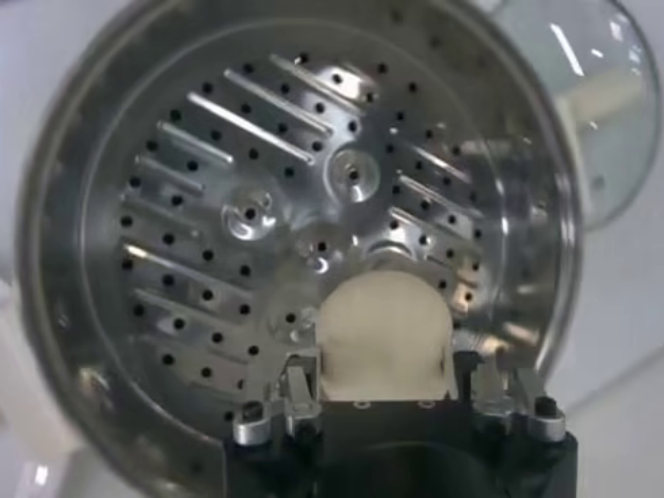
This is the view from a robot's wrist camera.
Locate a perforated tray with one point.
(265, 203)

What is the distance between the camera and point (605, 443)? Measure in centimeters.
48.0 cm

